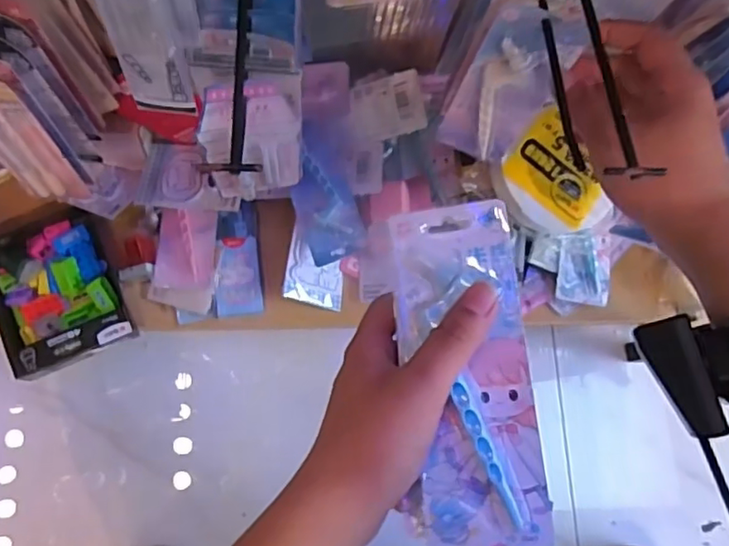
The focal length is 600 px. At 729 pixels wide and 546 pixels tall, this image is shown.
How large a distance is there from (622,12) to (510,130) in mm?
320

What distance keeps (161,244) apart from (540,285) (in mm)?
436

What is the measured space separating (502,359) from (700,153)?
17.6 cm

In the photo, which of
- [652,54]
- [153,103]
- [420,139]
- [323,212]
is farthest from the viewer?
[420,139]

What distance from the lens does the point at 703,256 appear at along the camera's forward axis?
0.36 m

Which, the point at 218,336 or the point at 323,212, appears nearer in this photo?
the point at 323,212

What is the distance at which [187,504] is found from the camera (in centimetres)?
72.6

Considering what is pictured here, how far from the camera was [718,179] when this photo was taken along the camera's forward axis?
1.219 ft

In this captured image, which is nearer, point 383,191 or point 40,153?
point 40,153

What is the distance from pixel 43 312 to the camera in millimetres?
613

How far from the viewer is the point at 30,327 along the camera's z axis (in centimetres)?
60.7

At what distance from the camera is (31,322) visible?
0.60 m

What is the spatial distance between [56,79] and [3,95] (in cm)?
6.6

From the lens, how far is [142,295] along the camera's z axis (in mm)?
655

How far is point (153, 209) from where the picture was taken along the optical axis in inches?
25.74

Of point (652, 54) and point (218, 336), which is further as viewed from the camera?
point (218, 336)

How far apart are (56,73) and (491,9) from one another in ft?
1.05

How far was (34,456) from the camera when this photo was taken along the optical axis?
0.70 metres

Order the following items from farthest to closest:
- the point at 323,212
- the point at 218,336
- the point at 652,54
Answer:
the point at 218,336, the point at 323,212, the point at 652,54

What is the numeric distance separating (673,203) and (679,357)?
0.09m

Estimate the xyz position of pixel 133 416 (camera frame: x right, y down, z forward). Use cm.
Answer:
(-29.5, 18.3, 74.1)

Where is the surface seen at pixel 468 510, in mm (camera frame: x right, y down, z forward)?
(54, 124, 321)

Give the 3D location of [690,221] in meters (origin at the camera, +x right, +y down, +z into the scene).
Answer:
(0.185, -0.030, 0.364)
